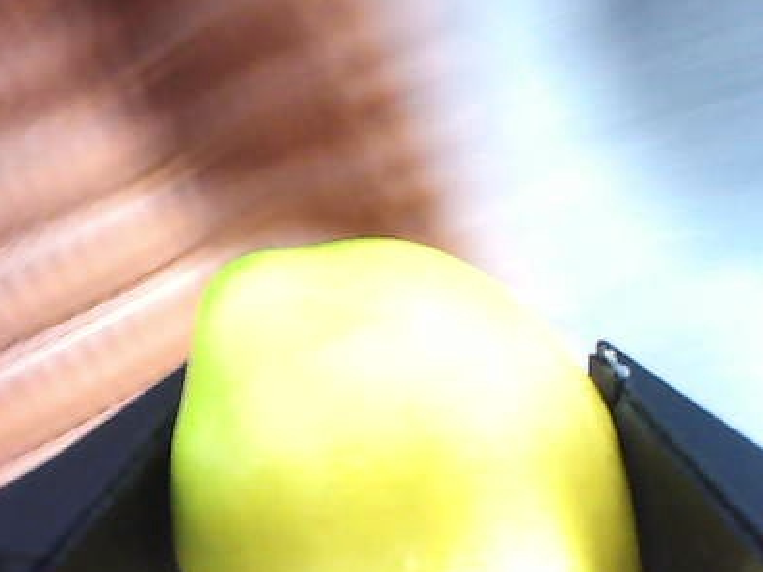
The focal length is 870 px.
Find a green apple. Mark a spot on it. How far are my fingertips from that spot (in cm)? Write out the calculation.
Where the fingertips would meet: pixel (416, 408), depth ≈ 12.3 cm
Green apple: pixel (401, 480), depth ≈ 9.3 cm
Ahead = object depth - fingertip depth = 9.3 - 12.3 = -3.0 cm
Right of the fingertips ≈ -0.2 cm
Down from the fingertips ≈ 0.0 cm
Straight-line distance = √(ahead² + right² + down²) = √((-3.0)² + (-0.2)² + 0.0²) = 3.0 cm
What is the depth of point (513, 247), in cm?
23.9
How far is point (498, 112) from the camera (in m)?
0.229
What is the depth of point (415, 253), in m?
0.122
